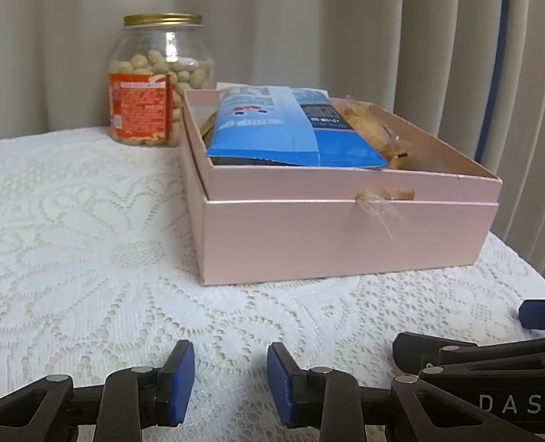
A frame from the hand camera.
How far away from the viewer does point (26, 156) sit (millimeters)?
352 mm
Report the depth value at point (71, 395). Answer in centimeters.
7.8 cm
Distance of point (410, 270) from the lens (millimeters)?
245 mm
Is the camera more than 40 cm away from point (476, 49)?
yep
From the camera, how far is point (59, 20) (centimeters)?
38.1 cm
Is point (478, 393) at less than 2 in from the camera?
nope
